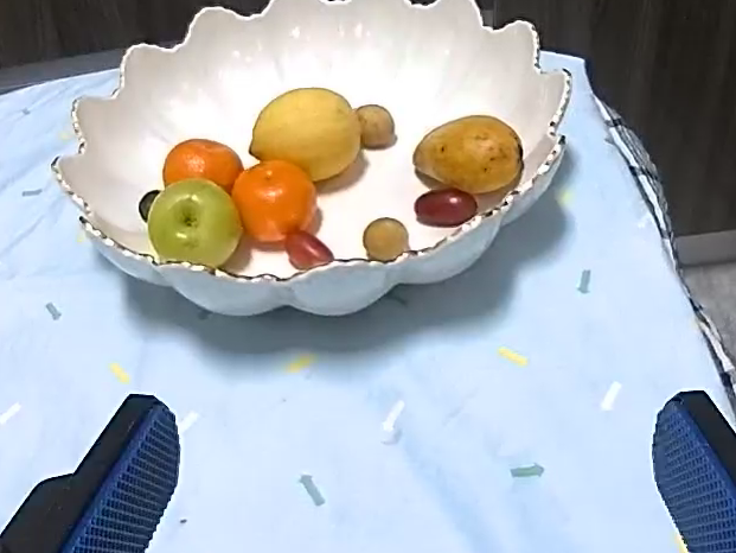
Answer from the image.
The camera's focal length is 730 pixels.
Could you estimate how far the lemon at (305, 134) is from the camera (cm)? In this image, the depth of the lemon at (305, 134) is roughly 39.6 centimetres.
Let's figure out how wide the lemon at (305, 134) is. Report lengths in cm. The span of the lemon at (305, 134) from edge to edge is 6.2 centimetres.
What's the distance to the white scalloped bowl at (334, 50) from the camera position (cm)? The camera's distance to the white scalloped bowl at (334, 50) comes out to 49.7 centimetres.
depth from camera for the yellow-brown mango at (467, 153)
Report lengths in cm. Along the camera's viewing axis, the yellow-brown mango at (467, 153) is 37.3 centimetres out.
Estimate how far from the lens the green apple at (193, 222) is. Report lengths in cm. Looking through the camera, the green apple at (193, 222) is about 35.1 centimetres away.
